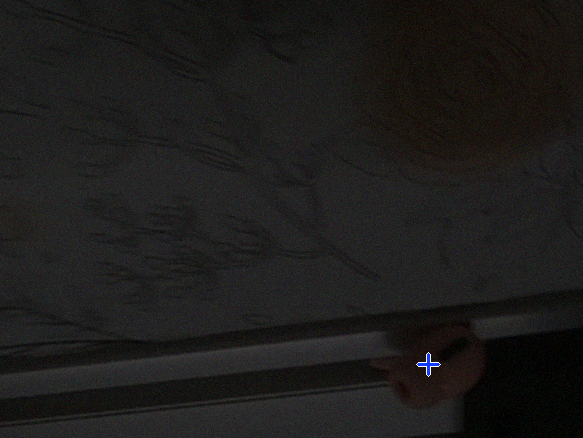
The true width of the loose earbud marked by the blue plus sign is 0.6 inches.
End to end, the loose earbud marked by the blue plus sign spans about 0.9 inches.
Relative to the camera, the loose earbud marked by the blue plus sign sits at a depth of 6.1 inches.
